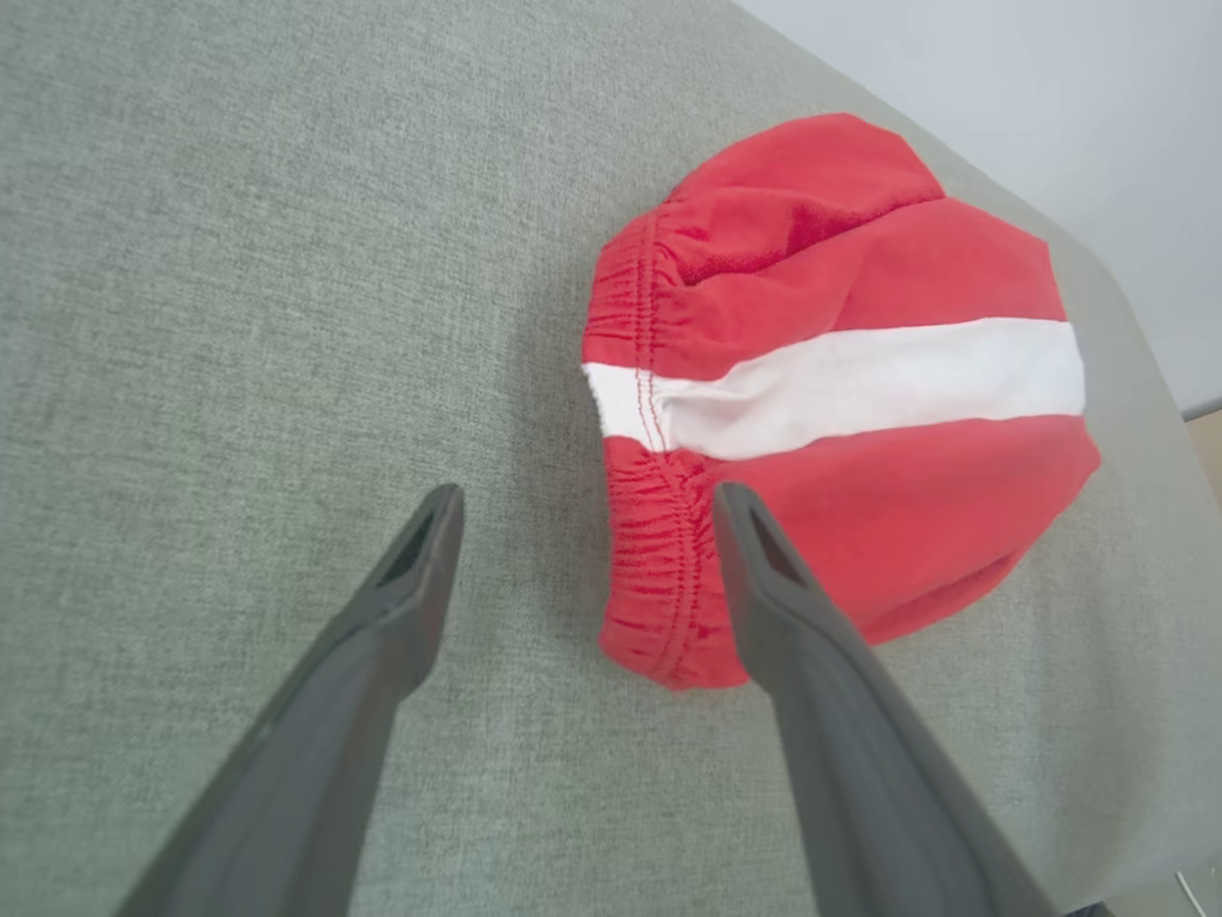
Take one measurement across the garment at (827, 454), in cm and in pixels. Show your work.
True span ≈ 16.7 cm
Opposite edges: (737, 144), (881, 641)
Span in the image = sqrt((881 - 737)^2 + (641 - 144)^2) = 517 px
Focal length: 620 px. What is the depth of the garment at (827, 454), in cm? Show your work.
Distance from the camera = focal length * true span / span in the image = 620 * 16.7 / 517 = 20.0 cm
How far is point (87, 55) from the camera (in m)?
0.142
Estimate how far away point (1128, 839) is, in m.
0.283
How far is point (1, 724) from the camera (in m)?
0.110
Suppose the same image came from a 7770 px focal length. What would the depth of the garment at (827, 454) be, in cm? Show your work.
Distance from the camera = focal length * true span / span in the image = 7770 * 16.7 / 517 = 251.0 cm
